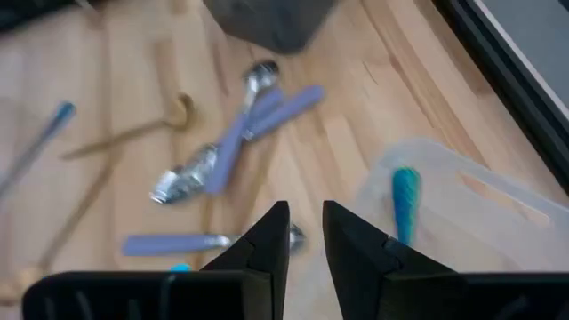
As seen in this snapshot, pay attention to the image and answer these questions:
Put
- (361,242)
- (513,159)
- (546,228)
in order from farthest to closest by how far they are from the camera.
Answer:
1. (513,159)
2. (546,228)
3. (361,242)

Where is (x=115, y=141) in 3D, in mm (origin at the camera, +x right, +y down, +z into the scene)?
(-193, -22, 328)

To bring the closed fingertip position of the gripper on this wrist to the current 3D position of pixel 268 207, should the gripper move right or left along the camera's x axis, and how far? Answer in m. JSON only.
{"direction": "left", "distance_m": 0.024}

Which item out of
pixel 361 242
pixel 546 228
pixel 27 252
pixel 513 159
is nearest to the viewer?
pixel 361 242

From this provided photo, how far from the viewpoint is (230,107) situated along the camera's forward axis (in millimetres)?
313

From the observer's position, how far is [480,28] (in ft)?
0.881

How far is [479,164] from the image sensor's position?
9.48 inches

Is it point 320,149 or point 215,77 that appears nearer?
point 320,149

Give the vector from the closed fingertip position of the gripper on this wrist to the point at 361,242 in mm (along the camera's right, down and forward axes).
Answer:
(10, 2, -35)

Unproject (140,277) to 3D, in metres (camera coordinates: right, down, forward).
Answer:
(-0.017, 0.014, 0.035)

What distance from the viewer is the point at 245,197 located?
272 mm

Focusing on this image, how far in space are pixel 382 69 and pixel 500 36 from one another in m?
0.103

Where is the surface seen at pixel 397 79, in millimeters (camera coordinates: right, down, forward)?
(113, -81, 284)

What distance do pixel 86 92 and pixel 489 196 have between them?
1.492 ft

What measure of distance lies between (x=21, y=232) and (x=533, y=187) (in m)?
0.493

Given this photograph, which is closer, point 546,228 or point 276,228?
point 276,228

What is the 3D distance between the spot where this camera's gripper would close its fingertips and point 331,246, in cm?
1.6

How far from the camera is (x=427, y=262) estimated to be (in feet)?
0.206

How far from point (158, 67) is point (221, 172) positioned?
18.7 cm

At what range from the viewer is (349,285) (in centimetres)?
8.3

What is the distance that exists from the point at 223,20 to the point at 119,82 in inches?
6.08

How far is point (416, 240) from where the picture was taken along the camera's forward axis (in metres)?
0.230

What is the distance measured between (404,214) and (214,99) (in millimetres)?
225

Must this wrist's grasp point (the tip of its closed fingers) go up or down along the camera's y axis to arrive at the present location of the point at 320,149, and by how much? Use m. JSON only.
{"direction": "up", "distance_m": 0.029}

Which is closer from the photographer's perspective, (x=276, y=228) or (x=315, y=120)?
(x=276, y=228)

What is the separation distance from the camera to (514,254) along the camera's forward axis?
0.213m

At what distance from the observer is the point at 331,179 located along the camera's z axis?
26.2 centimetres
